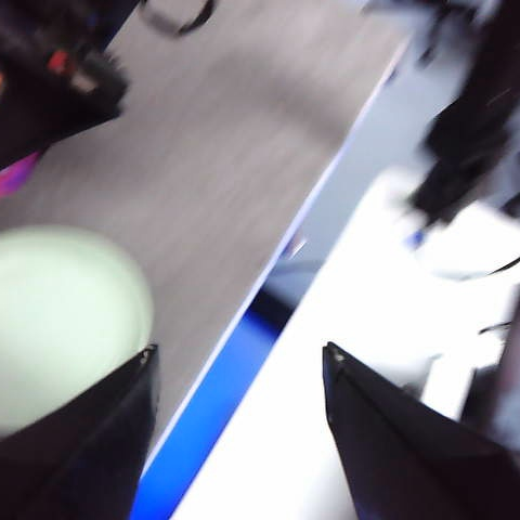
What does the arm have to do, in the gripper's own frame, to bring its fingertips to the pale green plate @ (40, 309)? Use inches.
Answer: 8 inches left, 5 inches down, 13 inches forward
